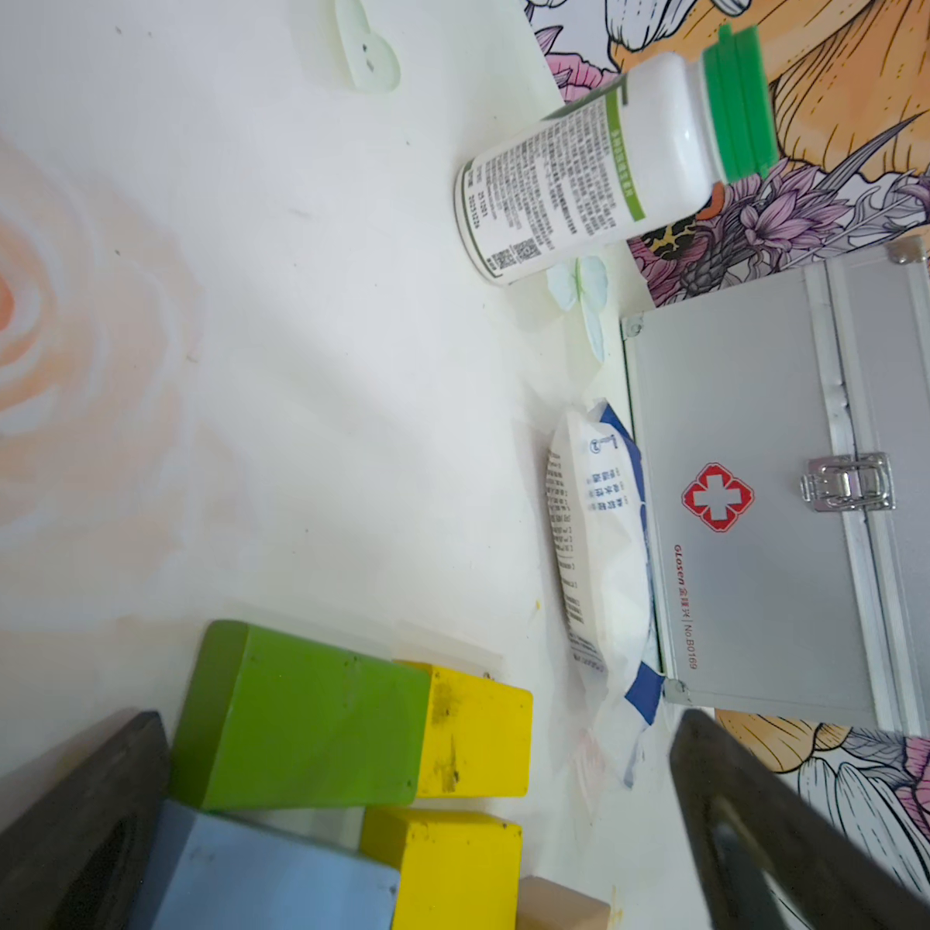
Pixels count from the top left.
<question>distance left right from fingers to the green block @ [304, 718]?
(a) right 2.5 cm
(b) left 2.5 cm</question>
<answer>(b) left 2.5 cm</answer>
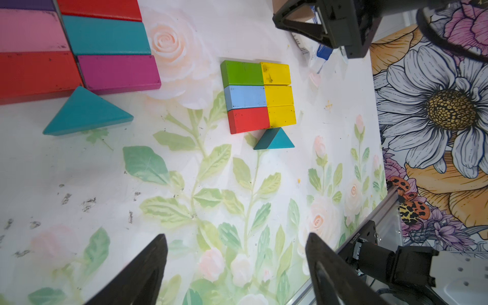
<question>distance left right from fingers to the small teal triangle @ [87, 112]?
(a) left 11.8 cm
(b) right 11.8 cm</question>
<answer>(a) left 11.8 cm</answer>
